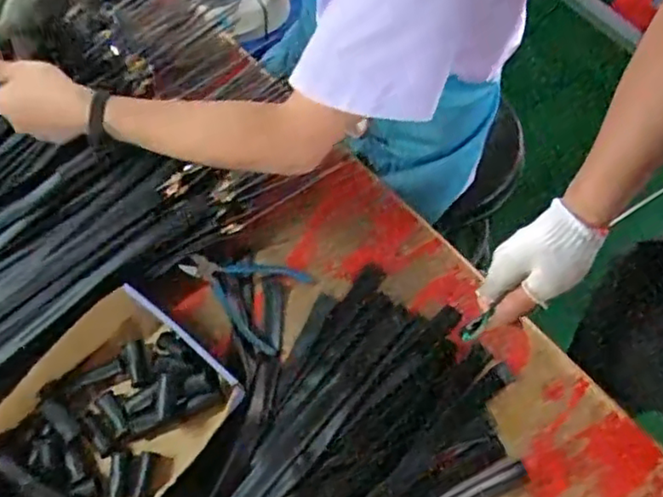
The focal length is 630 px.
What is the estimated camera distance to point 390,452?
682mm

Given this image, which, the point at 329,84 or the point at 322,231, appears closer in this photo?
the point at 329,84

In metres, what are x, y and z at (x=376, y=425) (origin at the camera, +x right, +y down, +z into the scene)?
(0.049, 0.192, 0.690)

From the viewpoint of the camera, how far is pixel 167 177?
73.7 centimetres

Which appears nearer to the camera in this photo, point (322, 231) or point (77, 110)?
point (77, 110)

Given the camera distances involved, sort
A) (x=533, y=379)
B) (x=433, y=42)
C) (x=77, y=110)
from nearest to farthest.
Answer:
(x=433, y=42), (x=77, y=110), (x=533, y=379)

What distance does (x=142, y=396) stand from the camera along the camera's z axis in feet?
2.309

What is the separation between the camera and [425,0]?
1.719ft

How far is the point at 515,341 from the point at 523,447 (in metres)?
0.116

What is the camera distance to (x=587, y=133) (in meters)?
1.713

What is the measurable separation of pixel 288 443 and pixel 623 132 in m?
0.450

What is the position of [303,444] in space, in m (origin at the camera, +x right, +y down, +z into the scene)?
(-0.030, 0.208, 0.674)

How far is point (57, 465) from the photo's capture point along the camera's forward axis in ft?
2.219

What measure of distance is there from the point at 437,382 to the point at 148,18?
62.3cm

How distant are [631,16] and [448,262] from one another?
1.167m

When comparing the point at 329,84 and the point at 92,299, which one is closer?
the point at 329,84

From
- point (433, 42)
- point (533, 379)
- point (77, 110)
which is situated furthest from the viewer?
point (533, 379)

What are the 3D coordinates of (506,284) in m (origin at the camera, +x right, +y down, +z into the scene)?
(0.167, 0.034, 0.604)

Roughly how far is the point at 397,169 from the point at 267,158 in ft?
0.797

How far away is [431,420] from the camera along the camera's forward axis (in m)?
0.699

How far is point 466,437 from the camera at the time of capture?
2.283 ft

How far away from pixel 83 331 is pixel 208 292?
0.472ft

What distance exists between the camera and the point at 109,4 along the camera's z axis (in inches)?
32.54
